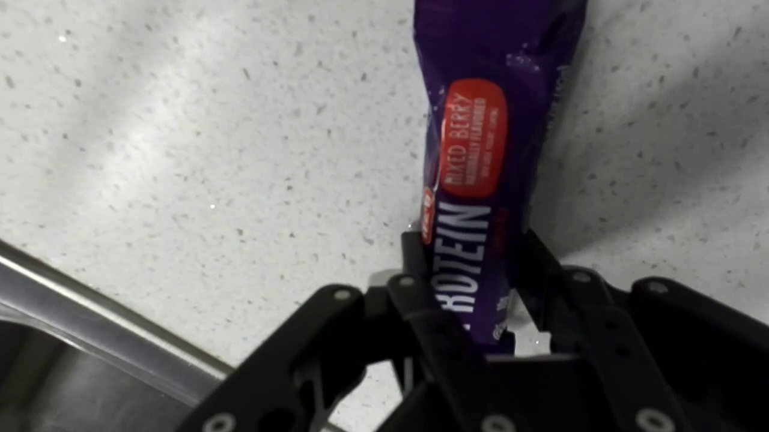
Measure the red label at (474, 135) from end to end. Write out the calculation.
True size: about 3.5 cm
Edges: (471, 197), (477, 78)
Apparent size = sqrt((477 - 471)^2 + (197 - 78)^2) = 119 px
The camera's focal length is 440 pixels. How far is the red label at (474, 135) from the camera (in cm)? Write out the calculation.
Depth = focal length * true size / apparent size = 440 * 3.5 / 119 = 12.9 cm
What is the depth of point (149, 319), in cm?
20.7
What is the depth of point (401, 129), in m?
0.151
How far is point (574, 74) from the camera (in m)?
0.138
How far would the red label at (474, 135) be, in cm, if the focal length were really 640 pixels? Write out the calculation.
Depth = focal length * true size / apparent size = 640 * 3.5 / 119 = 18.8 cm
